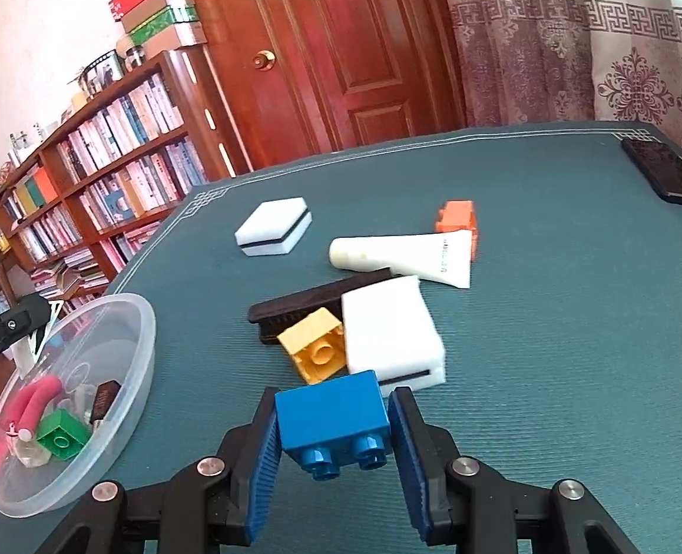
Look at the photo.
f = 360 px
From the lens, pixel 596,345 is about 6.3 inches away.
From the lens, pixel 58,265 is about 59.8 inches away.
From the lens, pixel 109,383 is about 8.5 inches away.
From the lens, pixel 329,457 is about 3.7 inches away.
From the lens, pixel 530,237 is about 9.7 inches away.
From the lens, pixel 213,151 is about 41.7 inches away.
